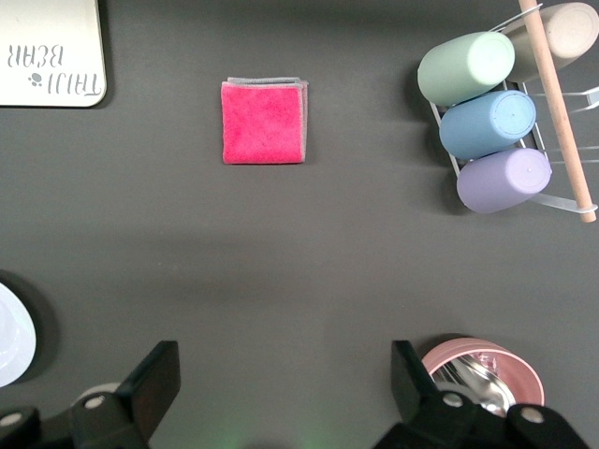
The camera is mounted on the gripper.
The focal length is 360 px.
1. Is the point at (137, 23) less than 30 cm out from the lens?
No.
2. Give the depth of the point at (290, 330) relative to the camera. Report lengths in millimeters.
615
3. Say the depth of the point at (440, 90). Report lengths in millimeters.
441
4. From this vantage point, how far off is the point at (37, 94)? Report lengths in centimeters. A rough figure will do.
53
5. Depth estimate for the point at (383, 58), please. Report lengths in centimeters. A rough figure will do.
52
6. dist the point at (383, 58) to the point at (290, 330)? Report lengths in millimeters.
451
